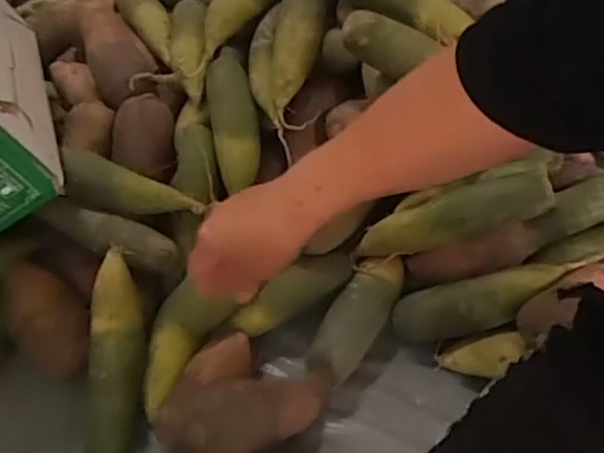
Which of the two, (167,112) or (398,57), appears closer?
(398,57)

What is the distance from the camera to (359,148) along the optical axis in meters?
0.406

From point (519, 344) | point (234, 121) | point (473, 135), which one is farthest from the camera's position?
point (234, 121)

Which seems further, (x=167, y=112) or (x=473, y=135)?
(x=167, y=112)

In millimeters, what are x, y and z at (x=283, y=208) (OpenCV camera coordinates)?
(-12, -12, 428)

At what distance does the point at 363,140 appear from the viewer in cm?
40.5

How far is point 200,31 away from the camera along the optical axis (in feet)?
2.816

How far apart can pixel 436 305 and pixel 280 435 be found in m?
0.215

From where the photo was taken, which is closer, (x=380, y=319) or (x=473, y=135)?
(x=473, y=135)

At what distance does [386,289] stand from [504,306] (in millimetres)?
129

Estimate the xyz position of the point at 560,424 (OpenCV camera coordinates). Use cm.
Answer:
(13.6, 10.4, 33.3)

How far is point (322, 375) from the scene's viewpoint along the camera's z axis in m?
0.689

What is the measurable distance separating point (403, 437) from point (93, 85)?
614 millimetres

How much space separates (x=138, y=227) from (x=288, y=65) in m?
0.257

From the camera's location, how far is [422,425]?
2.293ft

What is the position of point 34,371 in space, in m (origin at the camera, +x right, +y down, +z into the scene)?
(-0.303, 0.165, 0.740)

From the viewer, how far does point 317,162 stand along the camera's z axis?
421 mm

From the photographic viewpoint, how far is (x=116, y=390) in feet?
2.203

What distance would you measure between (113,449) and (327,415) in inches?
8.98

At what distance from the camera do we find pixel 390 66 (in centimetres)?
68.6

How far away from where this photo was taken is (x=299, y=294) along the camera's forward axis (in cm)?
73.1

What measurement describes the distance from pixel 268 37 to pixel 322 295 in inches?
13.17

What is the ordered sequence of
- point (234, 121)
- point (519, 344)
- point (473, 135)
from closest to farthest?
point (473, 135) → point (519, 344) → point (234, 121)
